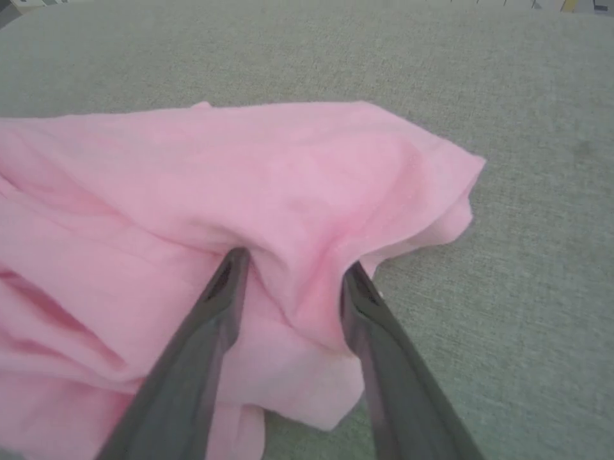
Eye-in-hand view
Q1. I'd like to know how much farther the point at (59, 95) is than the point at (521, 377) from where the camera is.
[1] 185 millimetres
[2] 277 millimetres
[3] 124 millimetres
[4] 414 millimetres
A1. [3]

Q2. How far off is the point at (106, 213) from whoever took this picture?
[1] 41 millimetres
[2] 73 millimetres
[3] 130 millimetres
[4] 232 millimetres
A2. [3]

Q3. Depth reading at the point at (491, 24)?
[1] 353 millimetres
[2] 127 millimetres
[3] 212 millimetres
[4] 589 millimetres
A3. [3]

Q4. How far apart, point to point, are the point at (106, 213) and the point at (521, 377)?
[1] 318 millimetres
[2] 171 millimetres
[3] 92 millimetres
A4. [2]

